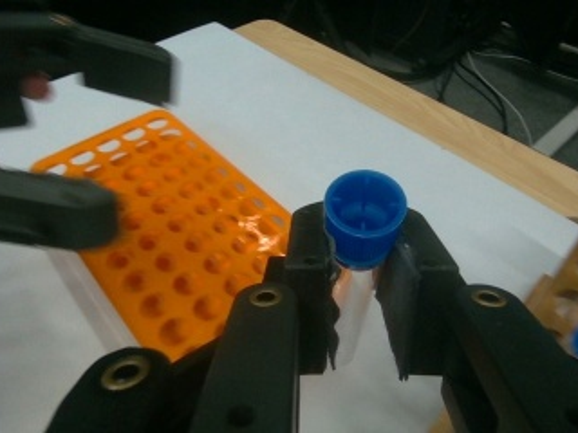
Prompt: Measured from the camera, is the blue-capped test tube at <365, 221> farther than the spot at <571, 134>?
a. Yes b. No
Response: b

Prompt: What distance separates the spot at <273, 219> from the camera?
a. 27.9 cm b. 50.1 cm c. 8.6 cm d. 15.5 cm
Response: a

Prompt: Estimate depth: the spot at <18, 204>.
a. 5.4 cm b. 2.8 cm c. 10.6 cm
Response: c

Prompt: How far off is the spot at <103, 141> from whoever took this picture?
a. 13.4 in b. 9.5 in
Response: a

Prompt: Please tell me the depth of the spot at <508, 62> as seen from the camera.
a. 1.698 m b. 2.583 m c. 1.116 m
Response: a

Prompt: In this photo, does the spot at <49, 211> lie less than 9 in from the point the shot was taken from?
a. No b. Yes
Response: b

